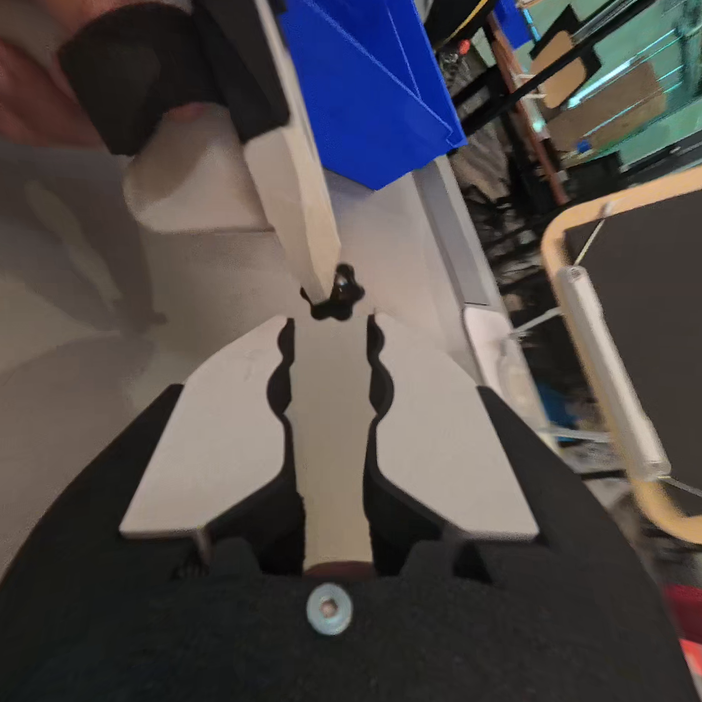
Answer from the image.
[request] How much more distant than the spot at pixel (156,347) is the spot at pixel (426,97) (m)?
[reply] 0.204 meters
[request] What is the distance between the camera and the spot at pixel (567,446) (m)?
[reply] 2.327 meters
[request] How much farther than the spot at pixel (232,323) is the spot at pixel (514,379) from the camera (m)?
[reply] 0.303 meters
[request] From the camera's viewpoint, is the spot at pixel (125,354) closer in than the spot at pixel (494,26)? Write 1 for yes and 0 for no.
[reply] 1
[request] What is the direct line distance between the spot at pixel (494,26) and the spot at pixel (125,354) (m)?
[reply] 2.965 meters
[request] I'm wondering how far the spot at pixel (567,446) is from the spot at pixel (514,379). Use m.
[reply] 2.159 meters
